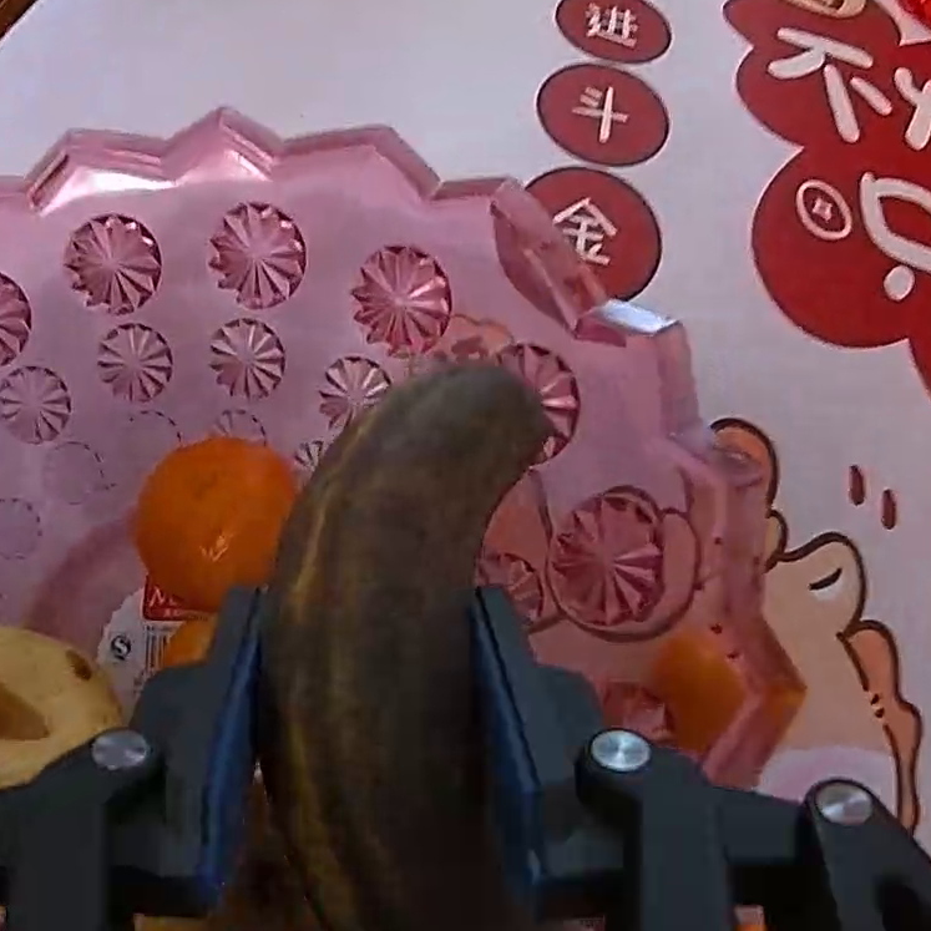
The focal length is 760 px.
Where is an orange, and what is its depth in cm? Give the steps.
Location: (214, 502)
Endpoints: (183, 601), (236, 438)
Span in pixels = √((236 - 183)² + (601 - 438)²) = 171 px
True span ≈ 4.3 cm
Depth = focal length · true span / span in pixels = 760 · 4.3 / 171 = 19.1 cm
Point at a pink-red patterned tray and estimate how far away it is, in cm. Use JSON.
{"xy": [117, 305], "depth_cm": 21.2}
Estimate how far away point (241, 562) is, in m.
0.18
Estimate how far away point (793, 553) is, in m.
0.20
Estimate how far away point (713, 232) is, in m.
0.26
